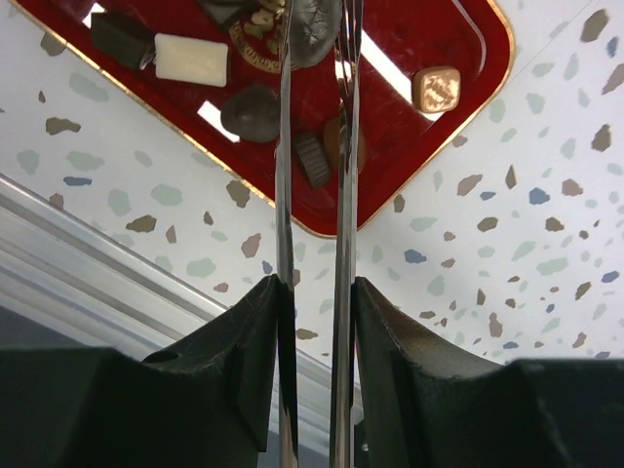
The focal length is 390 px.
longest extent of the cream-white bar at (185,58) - 3.6cm
